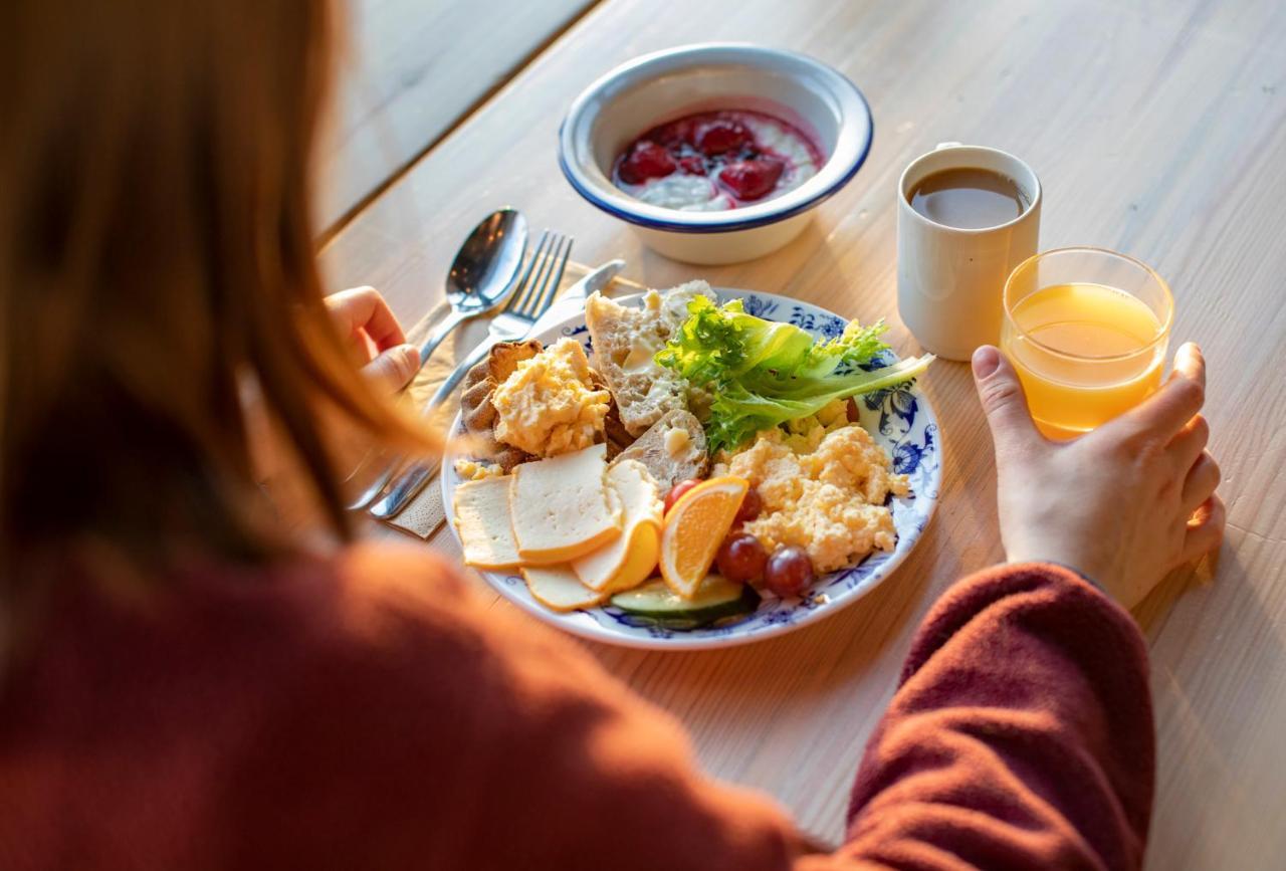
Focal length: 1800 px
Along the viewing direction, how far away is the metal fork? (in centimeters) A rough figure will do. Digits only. 97
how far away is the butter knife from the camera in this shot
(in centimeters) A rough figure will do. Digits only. 96
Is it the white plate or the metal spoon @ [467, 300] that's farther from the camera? metal spoon
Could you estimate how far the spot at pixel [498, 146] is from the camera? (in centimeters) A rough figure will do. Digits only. 110
